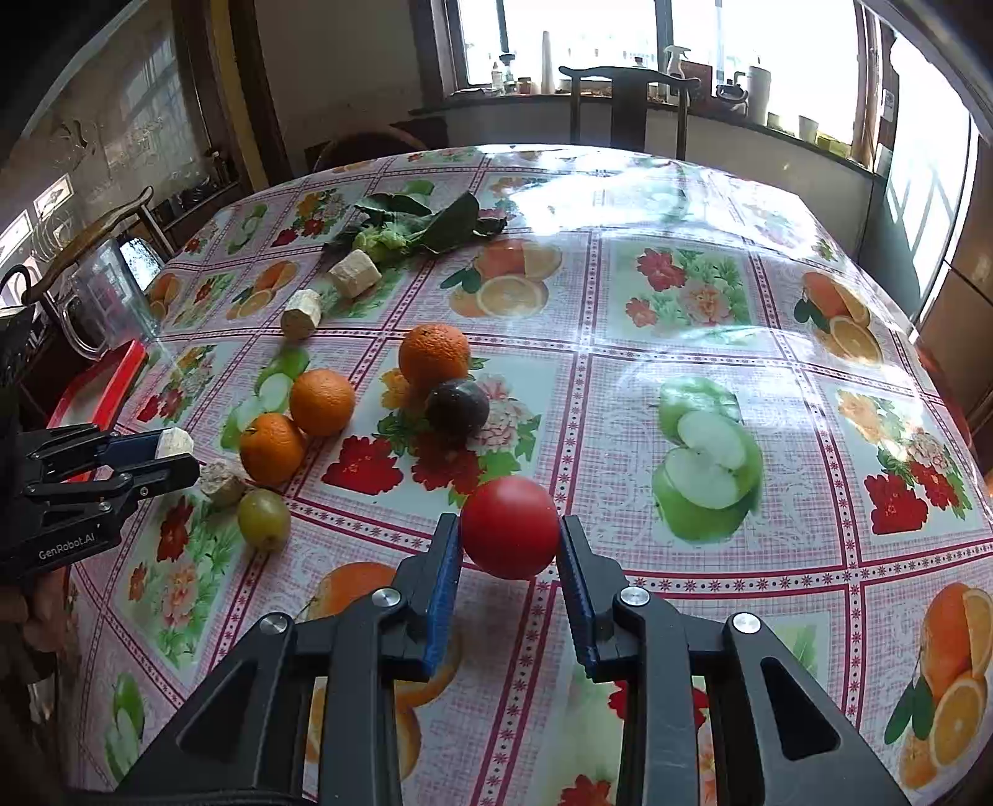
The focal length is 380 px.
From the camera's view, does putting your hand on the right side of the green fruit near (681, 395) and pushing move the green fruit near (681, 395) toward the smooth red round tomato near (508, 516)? Yes.
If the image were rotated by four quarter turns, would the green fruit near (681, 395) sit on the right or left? Right.
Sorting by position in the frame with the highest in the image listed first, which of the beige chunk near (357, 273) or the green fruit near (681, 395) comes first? The beige chunk.
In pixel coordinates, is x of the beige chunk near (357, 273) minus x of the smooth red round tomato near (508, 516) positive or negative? Negative.
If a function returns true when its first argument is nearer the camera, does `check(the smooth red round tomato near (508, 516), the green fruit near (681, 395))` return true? Yes.
